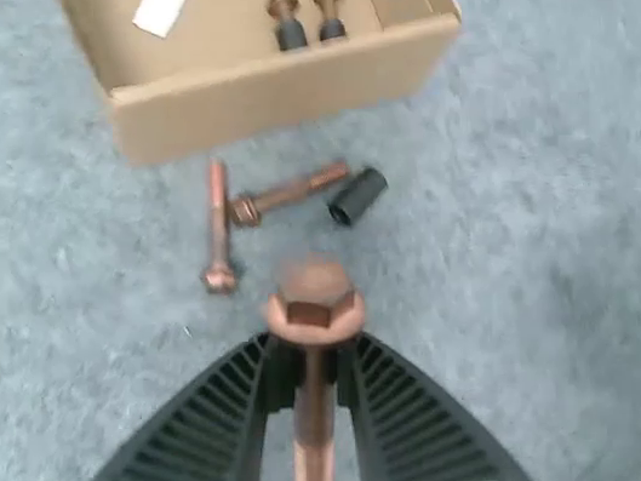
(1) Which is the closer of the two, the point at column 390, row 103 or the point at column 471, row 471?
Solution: The point at column 471, row 471.
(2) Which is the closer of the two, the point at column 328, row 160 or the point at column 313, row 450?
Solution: The point at column 313, row 450.
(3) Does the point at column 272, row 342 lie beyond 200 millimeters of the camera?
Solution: No.
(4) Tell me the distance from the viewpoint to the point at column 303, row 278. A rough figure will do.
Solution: 120 millimeters.
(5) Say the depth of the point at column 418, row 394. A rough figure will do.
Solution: 103 millimeters.
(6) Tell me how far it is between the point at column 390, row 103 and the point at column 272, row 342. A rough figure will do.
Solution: 265 millimeters.
